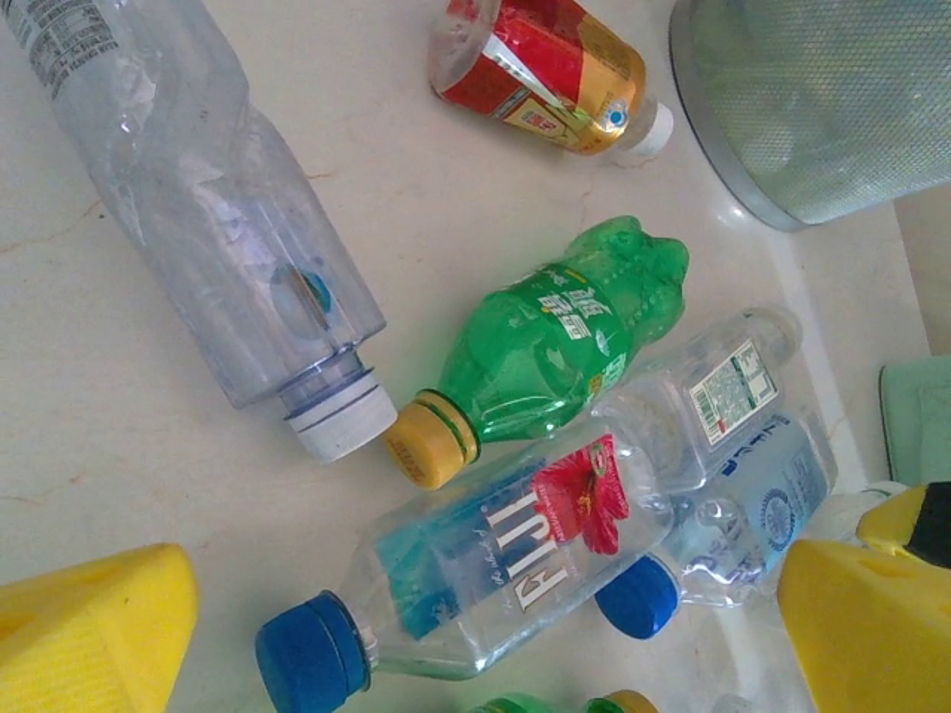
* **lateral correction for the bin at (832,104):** right
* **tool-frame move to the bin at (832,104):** right by 212 mm; up by 57 mm; forward by 314 mm
